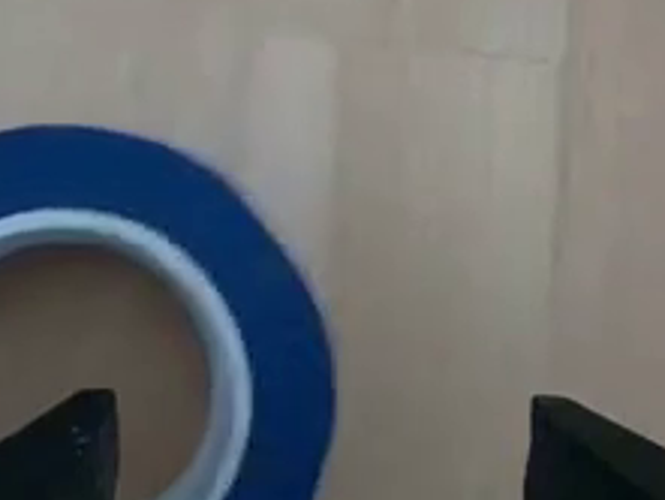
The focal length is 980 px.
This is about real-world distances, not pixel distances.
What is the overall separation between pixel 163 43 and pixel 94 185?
1.38 inches

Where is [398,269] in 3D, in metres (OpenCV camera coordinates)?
(0.009, 0.003, 0.137)

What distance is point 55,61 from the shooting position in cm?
12.9

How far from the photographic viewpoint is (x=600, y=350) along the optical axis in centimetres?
14.3

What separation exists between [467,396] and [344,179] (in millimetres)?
35

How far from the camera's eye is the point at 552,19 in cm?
14.5

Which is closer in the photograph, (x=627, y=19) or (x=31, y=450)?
(x=31, y=450)

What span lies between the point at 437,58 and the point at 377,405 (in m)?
0.049

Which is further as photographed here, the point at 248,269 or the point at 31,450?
the point at 248,269

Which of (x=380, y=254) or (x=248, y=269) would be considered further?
(x=380, y=254)

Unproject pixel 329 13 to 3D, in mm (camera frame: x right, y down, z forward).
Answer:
(-1, -33, 138)

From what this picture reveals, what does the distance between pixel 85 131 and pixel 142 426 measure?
4.3 cm

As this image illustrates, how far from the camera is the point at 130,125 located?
130mm

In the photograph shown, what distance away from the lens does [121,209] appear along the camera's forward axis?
10.5cm

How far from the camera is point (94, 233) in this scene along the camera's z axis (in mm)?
104

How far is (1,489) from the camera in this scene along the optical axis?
3.00 inches

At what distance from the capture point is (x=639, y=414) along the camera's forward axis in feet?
0.470

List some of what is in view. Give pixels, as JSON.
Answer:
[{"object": "blue tape roll", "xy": [58, 399]}]
